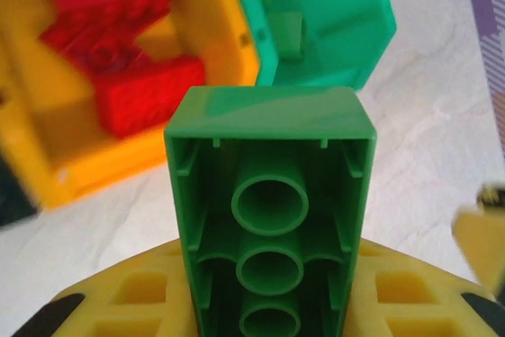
Q1. If a fog effect that thickens with distance were added to this image, which of the green lego at pixel column 270, row 163 or the red lego at pixel column 136, row 100 would look more washed out?
A1. The red lego

Q2. Viewed from the camera, which direction does the red lego at pixel column 136, row 100 move if it trades places with the green lego at pixel column 270, row 163: right or left?
A2. Right

Q3. Using clock directions with 12 straight ahead, is the red lego at pixel column 136, row 100 nearer 3 o'clock or 9 o'clock for someone behind the camera facing the same way?
A3. 9 o'clock

Q4. In top-left-origin pixel coordinates, would checking whether the y of the red lego at pixel column 136, row 100 exceeds the y of the green lego at pixel column 270, row 163 return true?
A4. No

